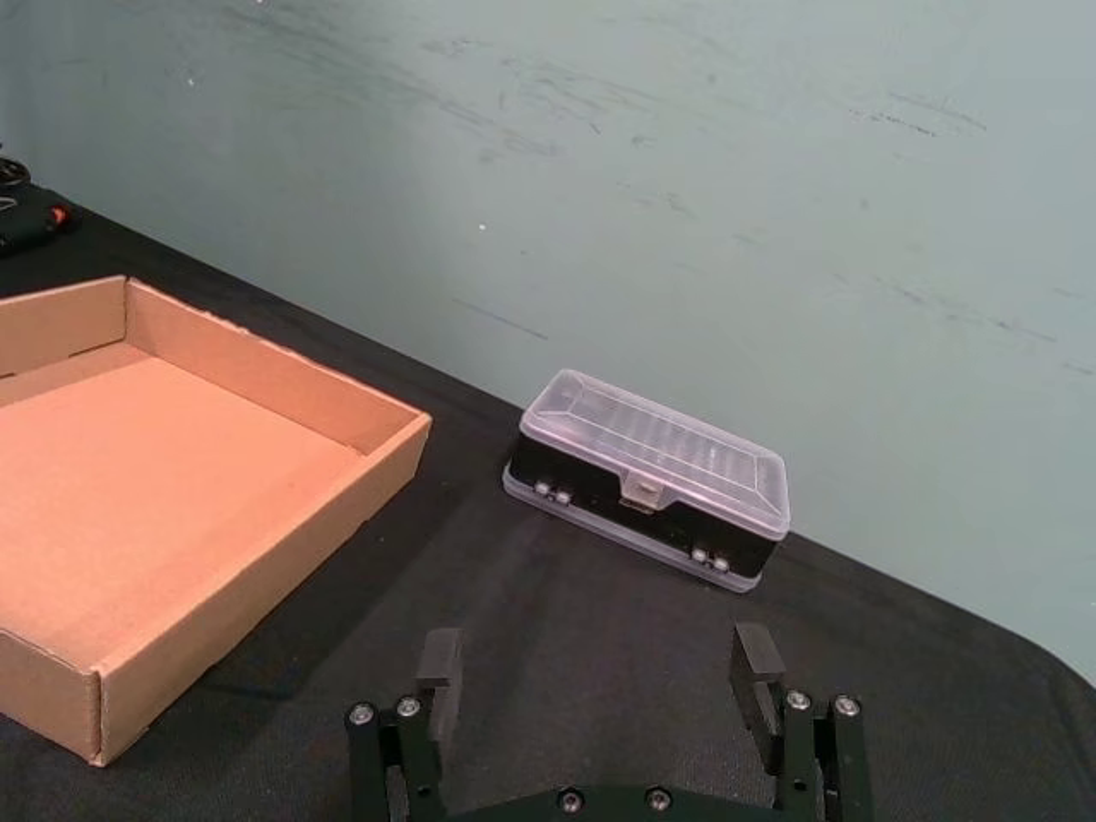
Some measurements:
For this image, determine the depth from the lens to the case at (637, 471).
Roughly 36.3 cm from the viewpoint.
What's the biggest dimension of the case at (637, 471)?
Looks like 15.3 cm.
